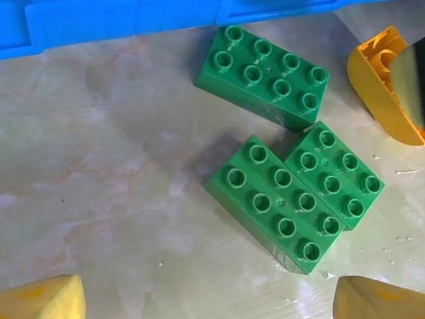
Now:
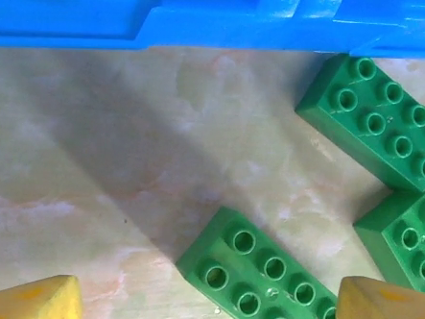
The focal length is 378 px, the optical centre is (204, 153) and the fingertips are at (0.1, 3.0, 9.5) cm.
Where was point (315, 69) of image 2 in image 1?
[203, 48]
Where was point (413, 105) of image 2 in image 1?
[284, 54]
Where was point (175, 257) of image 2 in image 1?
[112, 224]
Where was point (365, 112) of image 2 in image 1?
[244, 67]
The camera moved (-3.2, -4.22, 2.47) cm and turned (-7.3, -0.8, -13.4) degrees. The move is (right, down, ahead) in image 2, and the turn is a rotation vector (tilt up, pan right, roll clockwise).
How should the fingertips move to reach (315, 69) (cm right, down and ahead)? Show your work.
In image 1: (203, 48)
Lens distortion: small
Corrected for the turn = (203, 48) rotated by (7.3, 0.8, 13.4) degrees = (240, -2)
Shift in x = 240 - 315 = -75 px
Pixels from centre = 240 - 204 = 36 px
Depth = (focal length · move right - pixels from centre · move ahead) / shift = (378 · (-3.2) - 36 · 2.47) / (-75) = (-1209.6 - 88.92) / (-75) = -1298.52 / (-75) = 17.3 cm
Right of the camera = (x - centre x) · depth / focal length = (315 - 204) · 17.3 / 378 = 5.1 cm
Down from the camera = (y - centre y) · depth / focal length = (69 - 153) · 17.3 / 378 = -3.8 cm
From the fingertips = (right, down, depth) - fingertips = (5.1, -3.8, 17.3) - (0.1, 3.0, 9.5) = (5.0, -6.8, 7.8) cm
Between the fingers? no
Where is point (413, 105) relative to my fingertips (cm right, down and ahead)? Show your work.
In image 1: (284, 54)
Lens distortion: small
Corrected for the turn = (284, 54) rotated by (7.3, 0.8, 13.4) degrees = (320, 24)
Shift in x = 320 - 413 = -93 px
Pixels from centre = 320 - 204 = 116 px
Depth = (focal length · move right - pixels from centre · move ahead) / shift = (378 · (-3.2) - 116 · 2.47) / (-93) = (-1209.6 - 286.52) / (-93) = -1496.12 / (-93) = 16.1 cm
Right of the camera = (x - centre x) · depth / focal length = (413 - 204) · 16.1 / 378 = 8.9 cm
Down from the camera = (y - centre y) · depth / focal length = (105 - 153) · 16.1 / 378 = -2.0 cm
From the fingertips = (right, down, depth) - fingertips = (8.9, -2.0, 16.1) - (0.1, 3.0, 9.5) = (8.8, -5.0, 6.6) cm
Between the fingers? no
